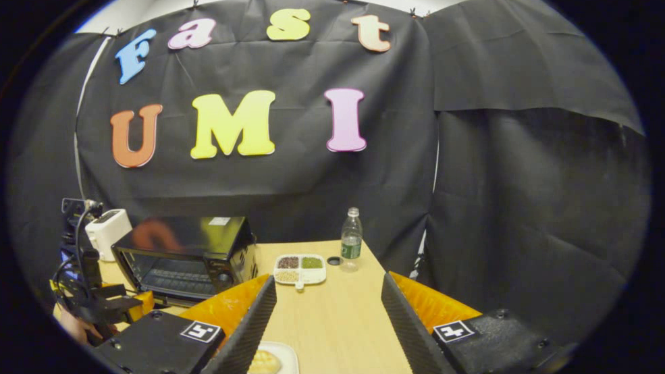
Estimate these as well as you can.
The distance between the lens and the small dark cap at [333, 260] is 62.8 centimeters.
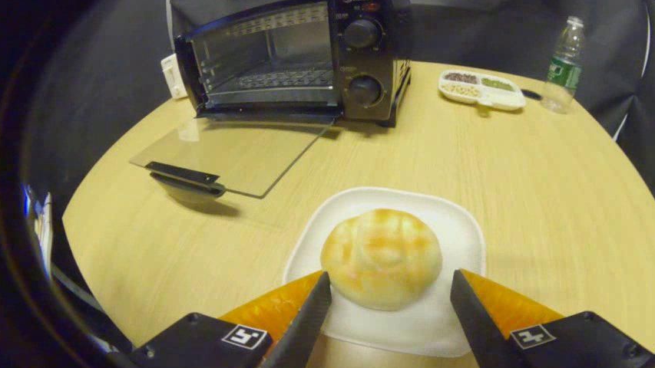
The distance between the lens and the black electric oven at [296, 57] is 43.9 centimeters.
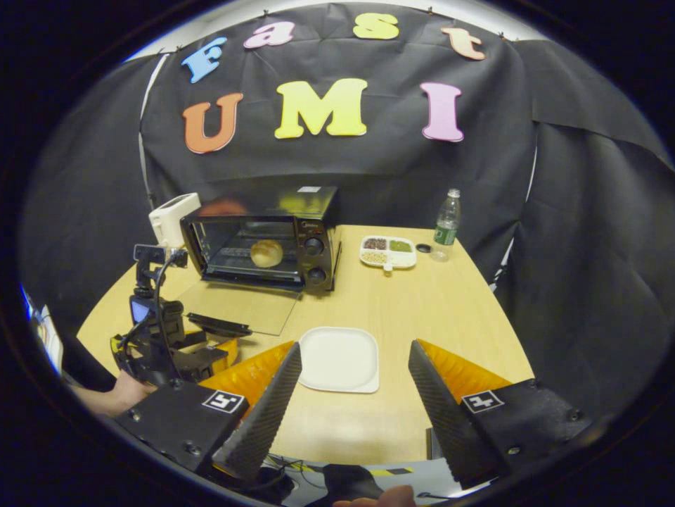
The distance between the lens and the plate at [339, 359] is 33.0 centimeters.
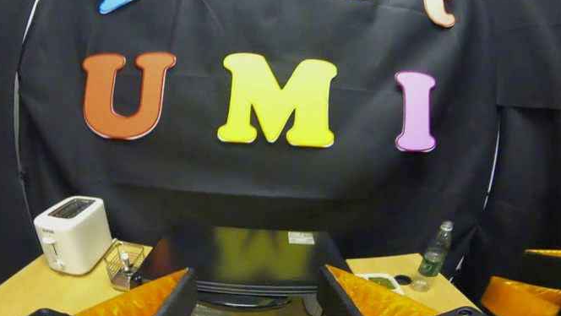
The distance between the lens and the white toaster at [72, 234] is 41.7 centimeters.
